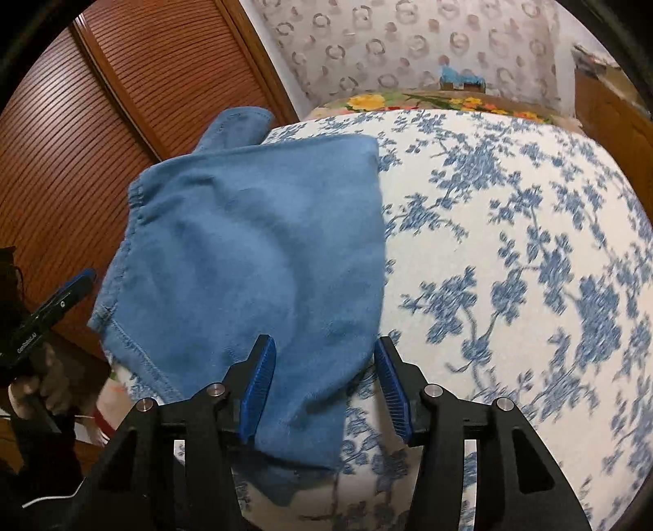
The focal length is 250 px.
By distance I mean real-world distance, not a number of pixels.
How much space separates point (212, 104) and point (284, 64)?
132.0 centimetres

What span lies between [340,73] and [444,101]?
109.1cm

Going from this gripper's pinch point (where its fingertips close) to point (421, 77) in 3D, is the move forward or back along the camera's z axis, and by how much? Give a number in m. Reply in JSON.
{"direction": "forward", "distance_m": 1.199}

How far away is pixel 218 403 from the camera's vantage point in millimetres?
72

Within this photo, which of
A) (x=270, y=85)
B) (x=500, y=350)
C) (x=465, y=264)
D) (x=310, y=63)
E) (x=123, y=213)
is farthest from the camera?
(x=310, y=63)

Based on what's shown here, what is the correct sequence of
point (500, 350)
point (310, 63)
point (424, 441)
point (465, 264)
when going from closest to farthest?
point (424, 441) < point (500, 350) < point (465, 264) < point (310, 63)

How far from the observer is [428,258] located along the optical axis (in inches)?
7.20

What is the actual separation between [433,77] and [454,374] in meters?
2.05

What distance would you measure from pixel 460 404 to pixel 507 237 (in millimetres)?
165

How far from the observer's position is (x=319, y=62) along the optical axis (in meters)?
1.48

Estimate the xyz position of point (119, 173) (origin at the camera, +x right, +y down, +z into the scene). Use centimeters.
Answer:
(-68.0, -35.1, 58.3)

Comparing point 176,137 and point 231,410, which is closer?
point 231,410

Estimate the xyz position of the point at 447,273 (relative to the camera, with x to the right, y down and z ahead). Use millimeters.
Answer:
(92, -4, 172)

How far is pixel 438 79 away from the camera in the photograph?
128.5 cm

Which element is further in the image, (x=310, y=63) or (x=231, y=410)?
(x=310, y=63)

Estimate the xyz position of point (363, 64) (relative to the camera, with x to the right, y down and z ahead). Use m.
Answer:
(0.298, -1.631, 1.398)

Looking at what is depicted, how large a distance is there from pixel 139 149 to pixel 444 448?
1.01 metres

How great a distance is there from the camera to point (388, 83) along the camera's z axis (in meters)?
1.48

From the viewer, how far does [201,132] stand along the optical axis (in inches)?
31.69

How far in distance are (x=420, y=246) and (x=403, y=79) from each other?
198.2 centimetres

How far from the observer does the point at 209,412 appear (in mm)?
67

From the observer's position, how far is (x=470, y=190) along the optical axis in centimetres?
20.6

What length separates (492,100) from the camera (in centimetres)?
83.0

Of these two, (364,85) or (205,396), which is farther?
(364,85)

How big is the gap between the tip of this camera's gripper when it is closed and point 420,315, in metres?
0.07

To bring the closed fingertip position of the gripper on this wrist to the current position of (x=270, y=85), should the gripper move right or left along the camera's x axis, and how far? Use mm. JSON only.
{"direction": "left", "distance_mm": 282}

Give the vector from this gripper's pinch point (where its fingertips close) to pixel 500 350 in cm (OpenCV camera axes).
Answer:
(11.4, 1.0, 0.2)
